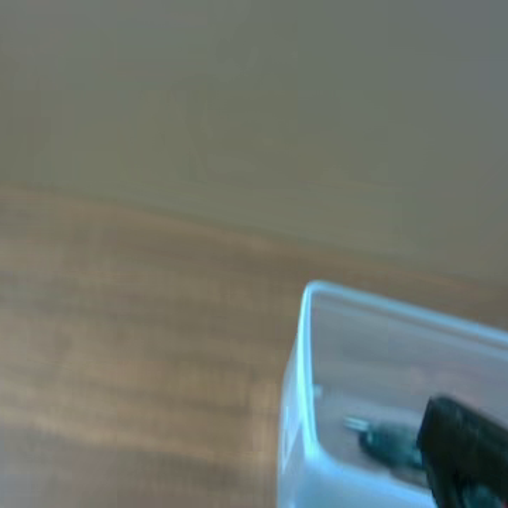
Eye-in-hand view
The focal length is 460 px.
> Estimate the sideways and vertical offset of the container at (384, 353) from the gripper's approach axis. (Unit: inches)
6.3 inches to the right and 7.6 inches down.
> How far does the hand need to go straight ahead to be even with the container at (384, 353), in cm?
26.9 centimeters.
